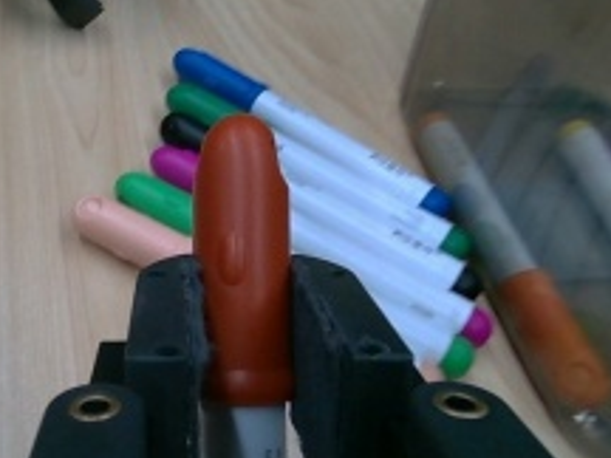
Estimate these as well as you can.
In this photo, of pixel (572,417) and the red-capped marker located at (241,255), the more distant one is pixel (572,417).
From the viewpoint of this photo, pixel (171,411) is 2.8 inches away.
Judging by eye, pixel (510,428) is 2.7 inches from the camera.
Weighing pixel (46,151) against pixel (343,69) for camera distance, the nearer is pixel (46,151).
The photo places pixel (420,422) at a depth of 2.7 inches.
